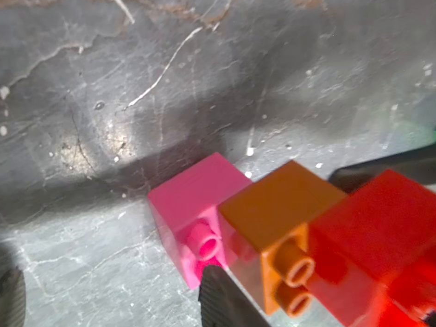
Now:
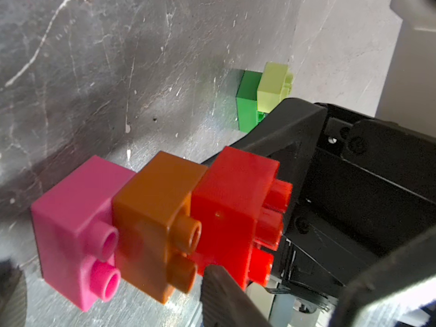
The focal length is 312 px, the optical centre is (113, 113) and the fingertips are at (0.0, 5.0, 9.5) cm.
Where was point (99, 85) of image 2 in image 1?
[220, 108]
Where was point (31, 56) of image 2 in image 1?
[153, 82]
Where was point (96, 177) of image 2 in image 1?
[198, 189]
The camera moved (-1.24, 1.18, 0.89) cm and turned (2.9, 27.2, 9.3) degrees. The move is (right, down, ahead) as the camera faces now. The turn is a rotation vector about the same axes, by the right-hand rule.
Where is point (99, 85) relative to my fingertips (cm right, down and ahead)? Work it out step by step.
In image 1: (220, 108)
Lens distortion: small
Without the rotation = (220, 108) rotated by (-2.9, -27.2, -9.3) degrees = (67, 119)
Parallax in y = 119 − 85 = 34 px
Pixels from centre = 119 − 113 = 6 px
Depth = (focal length × move down − pixels from centre × move ahead) ÷ parallax = (312 × 1.18 − 6 × 0.89) ÷ 34 = (368.16 − 5.34) ÷ 34 = 362.82 ÷ 34 = 10.7 cm
Right of the camera = (x − centre x) × depth ÷ focal length = (99 − 113) × 10.7 ÷ 312 = -0.5 cm
Down from the camera = (y − centre y) × depth ÷ focal length = (85 − 113) × 10.7 ÷ 312 = -1.0 cm
From the fingertips = (right, down, depth) − fingertips = (-0.5, -1.0, 10.7) − (0.0, 5.0, 9.5) = (-0.5, -6.0, 1.2) cm
If I closed now, would that point be between the fingertips? no
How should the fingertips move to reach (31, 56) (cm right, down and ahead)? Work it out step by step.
In image 1: (153, 82)
Lens distortion: small
Without the rotation = (153, 82) rotated by (-2.9, -27.2, -9.3) degrees = (-4, 103)
Parallax in y = 103 − 56 = 47 px
Pixels from centre = 103 − 113 = -10 px
Depth = (focal length × move down − pixels from centre × move ahead) ÷ parallax = (312 × 1.18 − (-10) × 0.89) ÷ 47 = (368.16 − (-8.9)) ÷ 47 = 377.06 ÷ 47 = 8.0 cm
Right of the camera = (x − centre x) × depth ÷ focal length = (31 − 113) × 8.0 ÷ 312 = -2.1 cm
Down from the camera = (y − centre y) × depth ÷ focal length = (56 − 113) × 8.0 ÷ 312 = -1.5 cm
From the fingertips = (right, down, depth) − fingertips = (-2.1, -1.5, 8.0) − (0.0, 5.0, 9.5) = (-2.1, -6.5, -1.5) cm
If I closed now, would that point be between the fingertips? no
